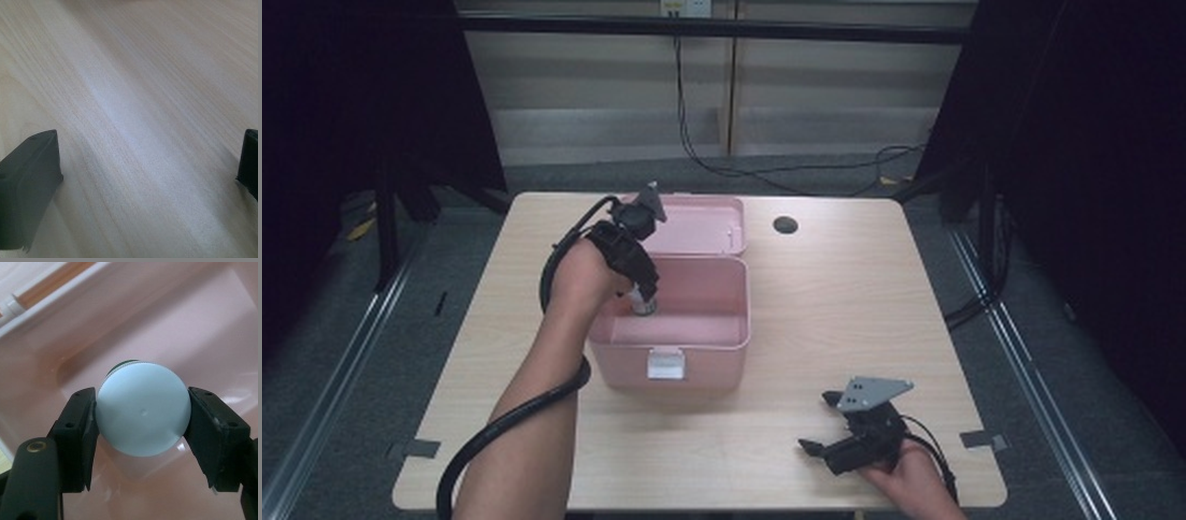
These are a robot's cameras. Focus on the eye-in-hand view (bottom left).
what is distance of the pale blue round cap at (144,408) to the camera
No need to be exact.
Roughly 9 cm.
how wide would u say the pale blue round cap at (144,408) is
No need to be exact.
Roughly 4 cm.
